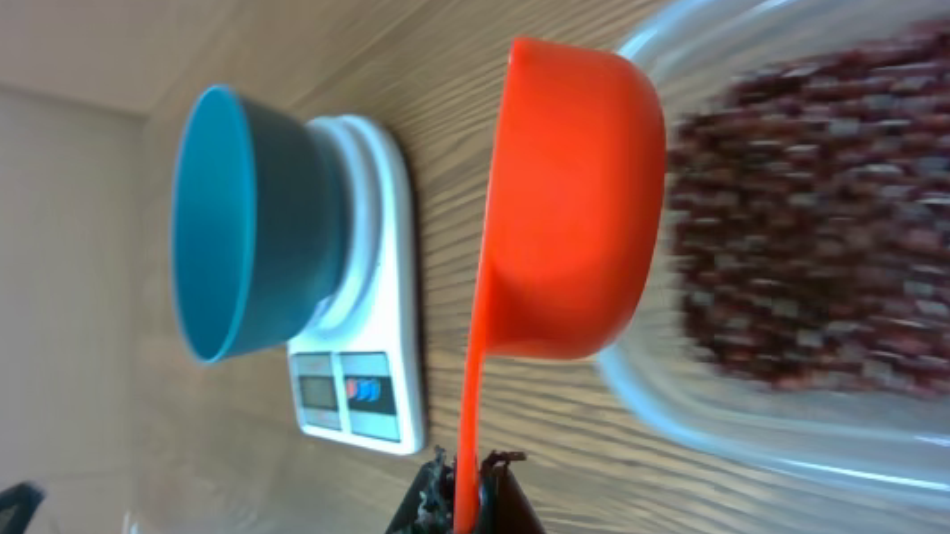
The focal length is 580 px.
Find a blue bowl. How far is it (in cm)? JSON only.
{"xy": [258, 197], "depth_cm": 28.9}
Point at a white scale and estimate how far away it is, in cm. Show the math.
Position in the image: (352, 354)
Opposite edges: (341, 117), (359, 445)
Apparent size = sqrt((359 - 341)^2 + (445 - 117)^2) = 328 px
True size: about 21.1 cm
Distance from the camera = focal length * true size / apparent size = 580 * 21.1 / 328 = 37.3 cm
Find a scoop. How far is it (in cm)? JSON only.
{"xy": [575, 197], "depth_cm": 9.9}
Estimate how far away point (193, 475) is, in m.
0.718
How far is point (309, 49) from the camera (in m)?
0.493
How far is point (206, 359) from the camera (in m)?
0.351
